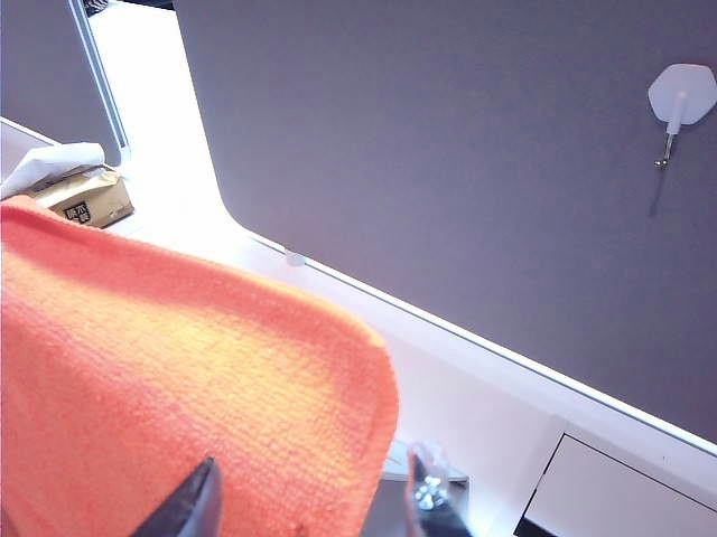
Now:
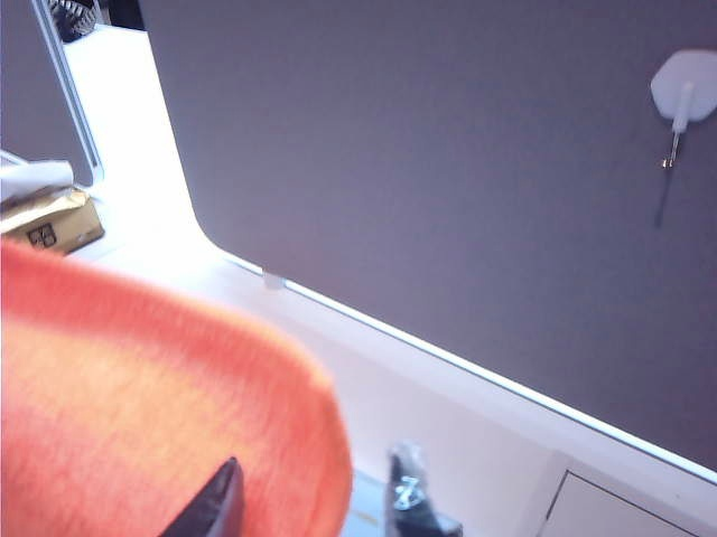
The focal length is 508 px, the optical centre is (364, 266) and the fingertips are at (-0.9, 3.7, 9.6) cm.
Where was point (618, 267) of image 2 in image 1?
[616, 254]
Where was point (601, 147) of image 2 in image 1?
[603, 145]
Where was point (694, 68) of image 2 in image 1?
[686, 79]
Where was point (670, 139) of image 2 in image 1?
[664, 140]
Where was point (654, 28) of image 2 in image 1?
[652, 42]
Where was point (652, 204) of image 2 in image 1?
[647, 197]
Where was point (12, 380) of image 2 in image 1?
[121, 340]
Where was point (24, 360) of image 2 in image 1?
[126, 325]
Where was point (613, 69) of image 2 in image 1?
[615, 77]
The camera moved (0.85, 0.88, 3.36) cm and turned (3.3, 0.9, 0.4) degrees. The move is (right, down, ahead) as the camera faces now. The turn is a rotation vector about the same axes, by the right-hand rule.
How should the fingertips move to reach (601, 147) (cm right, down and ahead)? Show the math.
Match in image 1: (603, 145)
Lens distortion: small
Corrected for the turn = (603, 145) rotated by (-3.3, -0.9, -0.4) degrees = (590, 175)
Shift in y = 175 - 147 = 28 px
Pixels from centre = 175 - 266 = -91 px
Depth = (focal length * move down - pixels from centre * move ahead) / shift = (508 * 0.88 - (-91) * 3.36) / 28 = (447.04 - (-305.76)) / 28 = 752.8 / 28 = 26.9 cm
Right of the camera = (x - centre x) * depth / focal length = (601 - 364) * 26.9 / 508 = 12.5 cm
Down from the camera = (y - centre y) * depth / focal length = (147 - 266) * 26.9 / 508 = -6.3 cm
From the fingertips = (right, down, depth) - fingertips = (12.5, -6.3, 26.9) - (-0.9, 3.7, 9.6) = (13.4, -10.0, 17.3) cm
Is that point where the fingertips would close? no
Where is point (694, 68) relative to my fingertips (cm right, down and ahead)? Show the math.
Match in image 1: (686, 79)
Lens distortion: small
Corrected for the turn = (686, 79) rotated by (-3.3, -0.9, -0.4) degrees = (668, 111)
Shift in y = 111 - 68 = 43 px
Pixels from centre = 111 - 266 = -155 px
Depth = (focal length * move down - pixels from centre * move ahead) / shift = (508 * 0.88 - (-155) * 3.36) / 43 = (447.04 - (-520.8)) / 43 = 967.84 / 43 = 22.5 cm
Right of the camera = (x - centre x) * depth / focal length = (694 - 364) * 22.5 / 508 = 14.6 cm
Down from the camera = (y - centre y) * depth / focal length = (68 - 266) * 22.5 / 508 = -8.8 cm
From the fingertips = (right, down, depth) - fingertips = (14.6, -8.8, 22.5) - (-0.9, 3.7, 9.6) = (15.5, -12.5, 12.9) cm
Is that point where the fingertips would close? no
